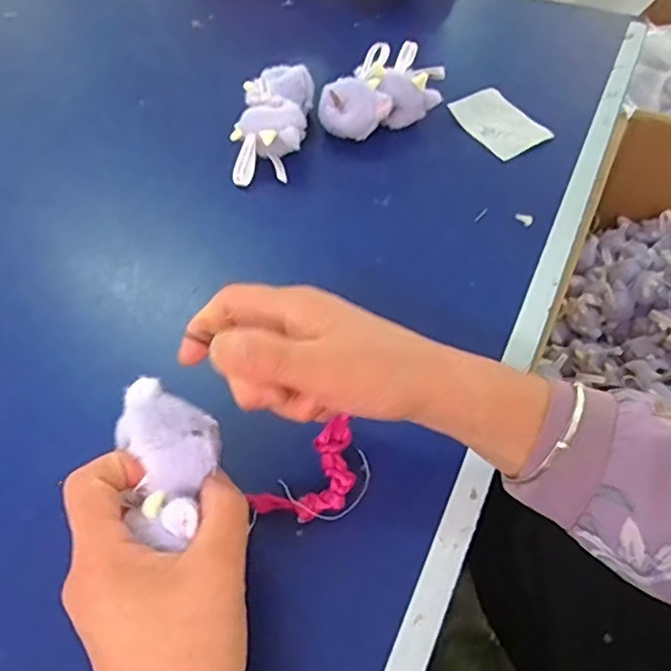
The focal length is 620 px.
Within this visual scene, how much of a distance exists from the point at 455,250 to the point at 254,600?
297 mm

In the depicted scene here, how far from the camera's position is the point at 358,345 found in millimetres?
301

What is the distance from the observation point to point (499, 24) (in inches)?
26.28

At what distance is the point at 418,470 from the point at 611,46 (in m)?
0.526

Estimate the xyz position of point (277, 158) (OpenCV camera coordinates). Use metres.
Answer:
(-0.051, -0.155, 0.545)

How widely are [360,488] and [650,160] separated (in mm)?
933

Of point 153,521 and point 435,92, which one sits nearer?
point 153,521

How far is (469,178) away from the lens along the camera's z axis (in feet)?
1.756

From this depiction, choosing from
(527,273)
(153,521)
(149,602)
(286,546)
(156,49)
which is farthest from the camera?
(156,49)

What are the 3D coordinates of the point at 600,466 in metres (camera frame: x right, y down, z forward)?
(0.136, 0.067, 0.319)

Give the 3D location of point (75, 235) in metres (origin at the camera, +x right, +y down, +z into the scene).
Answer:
(-0.213, -0.082, 0.510)

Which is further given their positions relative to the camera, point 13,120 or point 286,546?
point 13,120

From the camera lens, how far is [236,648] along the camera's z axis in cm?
27.3

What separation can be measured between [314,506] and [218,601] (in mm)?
100

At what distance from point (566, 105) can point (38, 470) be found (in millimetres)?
544

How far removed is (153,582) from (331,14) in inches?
25.44

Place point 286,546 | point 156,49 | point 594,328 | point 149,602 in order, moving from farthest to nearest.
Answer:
1. point 594,328
2. point 156,49
3. point 286,546
4. point 149,602

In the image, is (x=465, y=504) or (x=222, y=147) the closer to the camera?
(x=465, y=504)

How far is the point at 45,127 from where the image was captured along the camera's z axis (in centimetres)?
58.1

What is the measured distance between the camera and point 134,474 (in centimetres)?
30.2

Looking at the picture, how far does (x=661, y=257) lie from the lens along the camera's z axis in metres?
1.040

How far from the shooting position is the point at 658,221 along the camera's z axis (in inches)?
41.70

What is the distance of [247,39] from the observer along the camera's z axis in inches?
26.98
